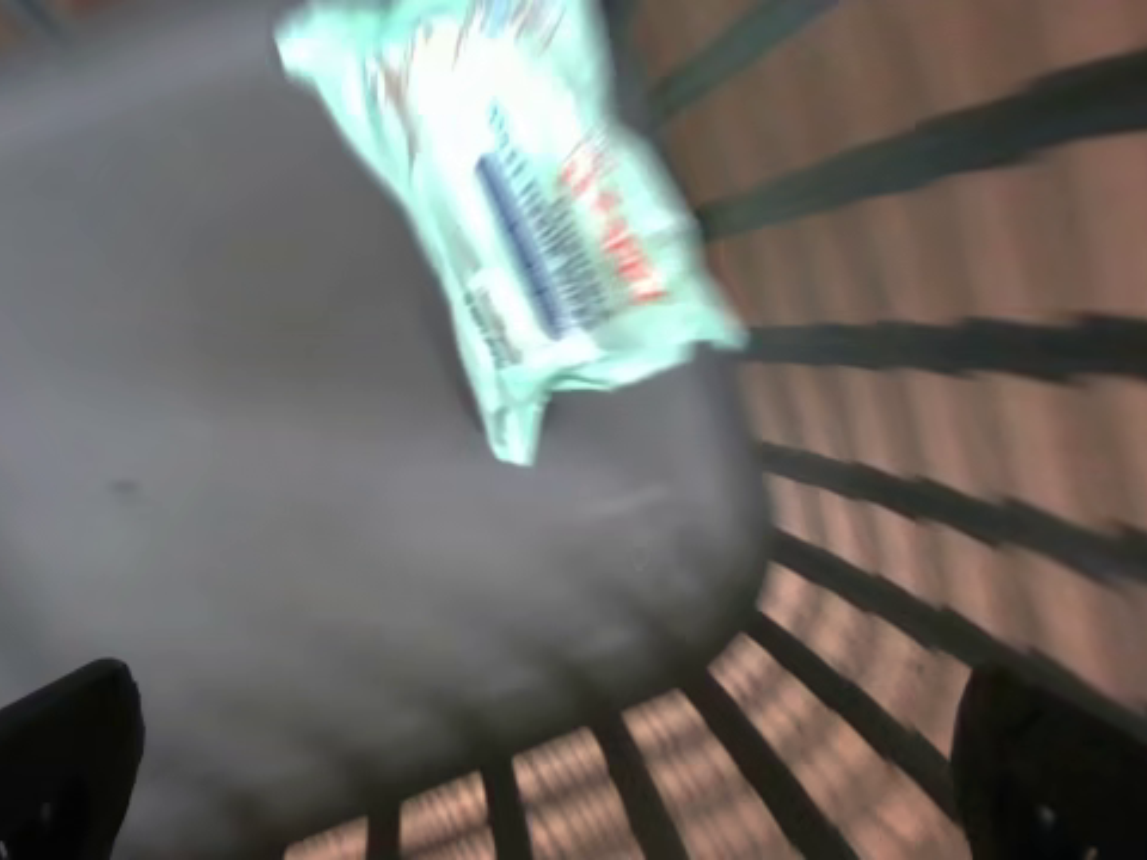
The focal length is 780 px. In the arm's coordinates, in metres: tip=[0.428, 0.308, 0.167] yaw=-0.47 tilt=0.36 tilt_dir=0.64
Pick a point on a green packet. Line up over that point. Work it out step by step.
Green packet: at (462, 84)
Where the gripper would land: (453, 481)
Offset right in the image: about 0.001 m
Offset up in the image: about 0.106 m
Image right, in the arm's axes = (cos(yaw), sin(yaw)) = (cos(-0.47), sin(-0.47)) = (0.892, -0.453)
Image up, in the arm's axes = (-sin(yaw), cos(yaw)) = (0.453, 0.892)
Move = offset right * image right + offset up * image up = 0.001 * (0.892, -0.453) + 0.106 * (0.453, 0.892) = (0.049, 0.094) m
Goal = tip + move = (0.428, 0.308) + (0.049, 0.094) = (0.477, 0.402) m
Distance to move = sqrt(0.049^2 + 0.094^2) = 0.106 m
Lined up before moving (within 0.02 m)? 0.106 >= 0.02, so no
